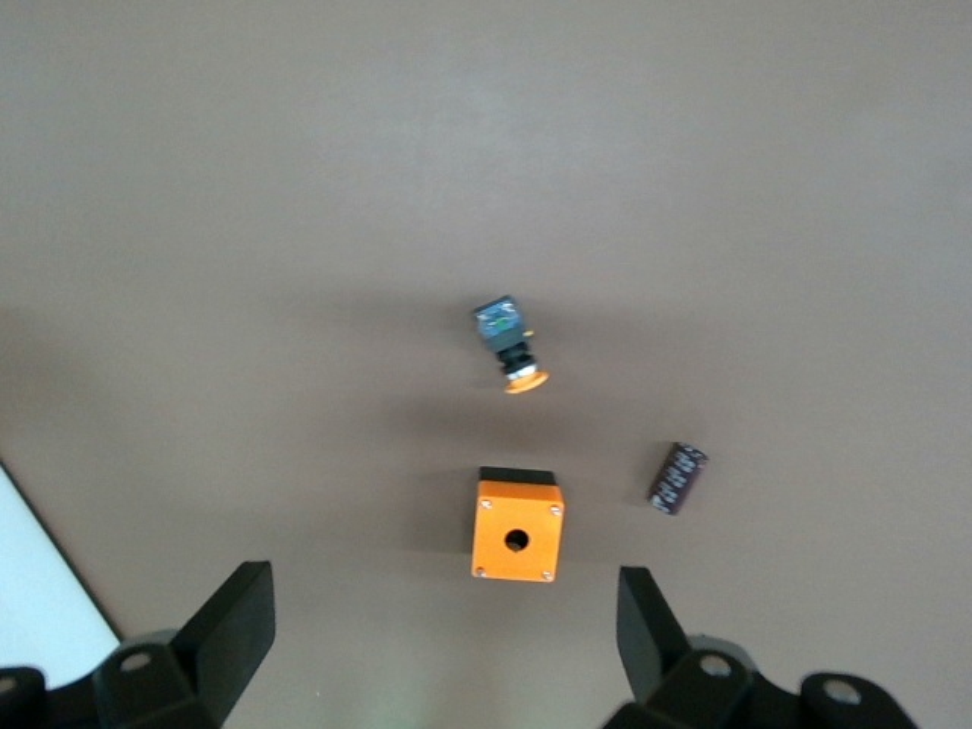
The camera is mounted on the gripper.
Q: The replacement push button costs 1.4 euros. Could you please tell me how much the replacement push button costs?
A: The replacement push button costs 1.4 euros.
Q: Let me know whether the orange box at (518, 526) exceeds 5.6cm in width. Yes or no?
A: yes
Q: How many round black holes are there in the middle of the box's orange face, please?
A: Just one
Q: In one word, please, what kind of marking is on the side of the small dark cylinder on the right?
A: Text
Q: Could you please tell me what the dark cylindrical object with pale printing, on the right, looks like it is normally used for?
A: It looks like a capacitor, which is normally used to store electrical charge in a circuit.
